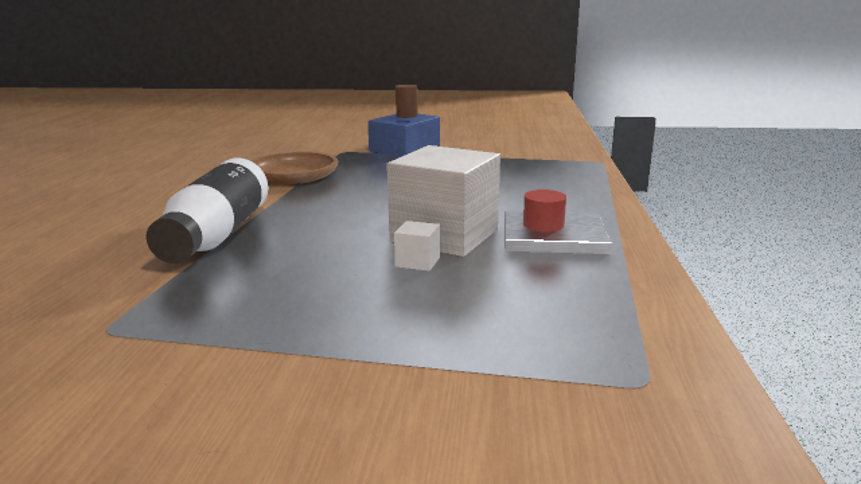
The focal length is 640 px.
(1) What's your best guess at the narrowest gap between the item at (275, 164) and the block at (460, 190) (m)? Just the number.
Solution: 0.14
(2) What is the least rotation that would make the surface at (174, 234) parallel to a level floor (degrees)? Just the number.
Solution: 90
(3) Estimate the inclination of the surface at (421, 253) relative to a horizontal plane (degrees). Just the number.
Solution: 90
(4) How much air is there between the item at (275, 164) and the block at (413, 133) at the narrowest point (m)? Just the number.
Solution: 0.07
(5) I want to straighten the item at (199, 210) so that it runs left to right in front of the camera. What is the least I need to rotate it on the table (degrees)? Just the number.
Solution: 85
